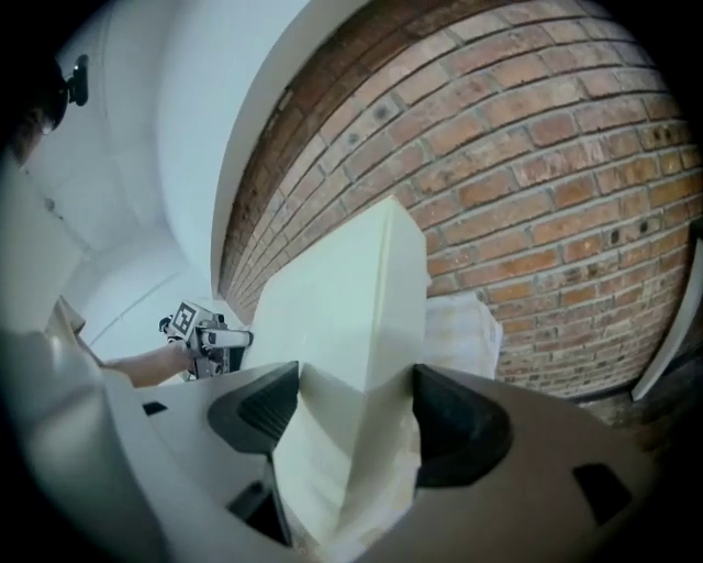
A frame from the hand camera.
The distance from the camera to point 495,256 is 0.294 m.
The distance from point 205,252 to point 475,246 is 1.498 m.
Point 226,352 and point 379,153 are 0.525 m apart.
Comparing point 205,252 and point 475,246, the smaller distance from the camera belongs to point 475,246.
